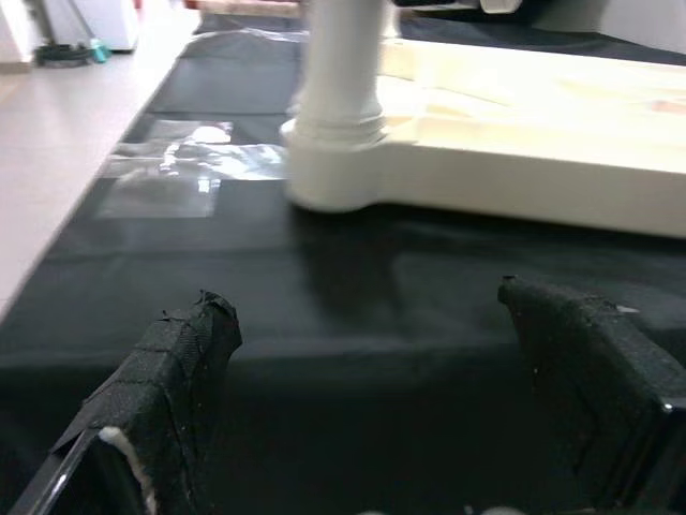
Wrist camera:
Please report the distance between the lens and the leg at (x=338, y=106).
It's roughly 22.6 centimeters from the lens.
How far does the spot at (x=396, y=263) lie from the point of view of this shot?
I'd estimate 23.1 centimeters.
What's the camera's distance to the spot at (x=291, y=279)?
The camera is 21.2 centimeters from the spot at (x=291, y=279).
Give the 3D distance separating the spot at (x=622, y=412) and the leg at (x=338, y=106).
About 19.7 centimeters.
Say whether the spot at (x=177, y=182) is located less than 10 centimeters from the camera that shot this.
No.
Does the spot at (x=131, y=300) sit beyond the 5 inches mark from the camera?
Yes.
